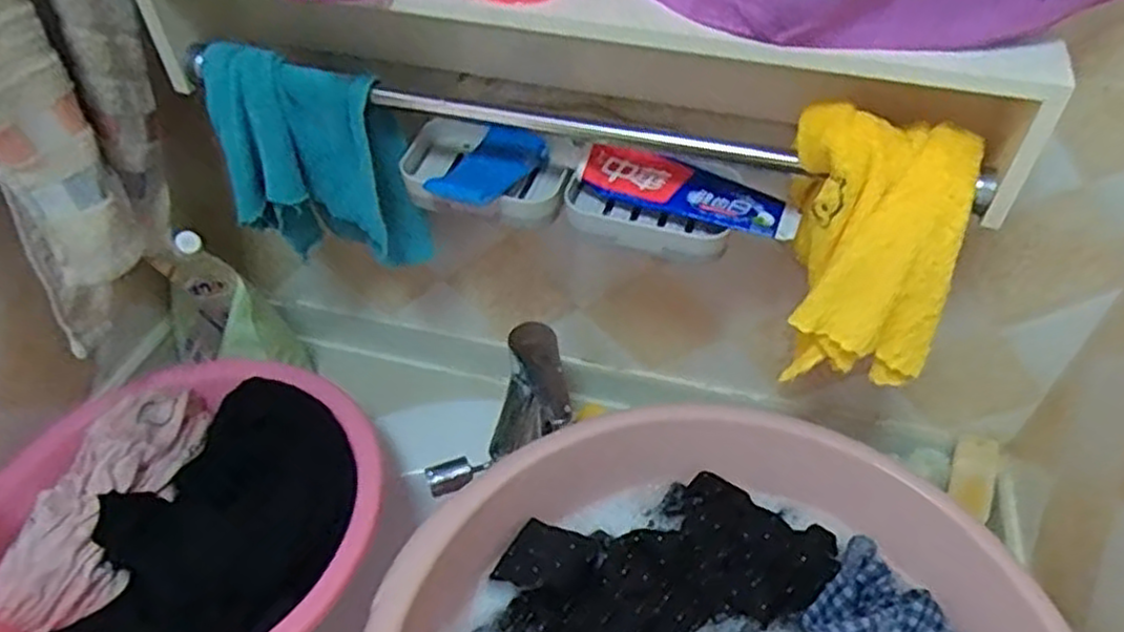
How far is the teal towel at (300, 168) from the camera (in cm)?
61.4
